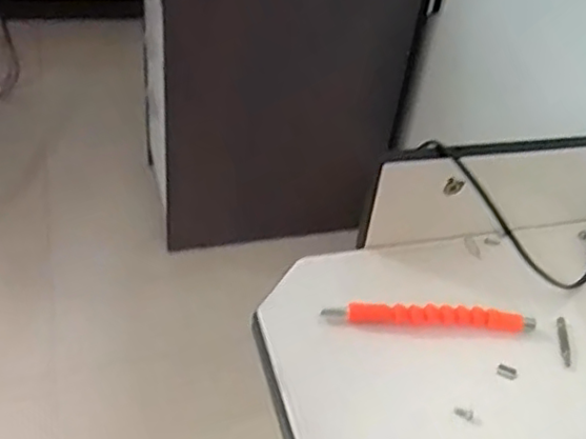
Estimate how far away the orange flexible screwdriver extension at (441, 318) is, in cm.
54.9
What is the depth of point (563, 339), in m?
0.550
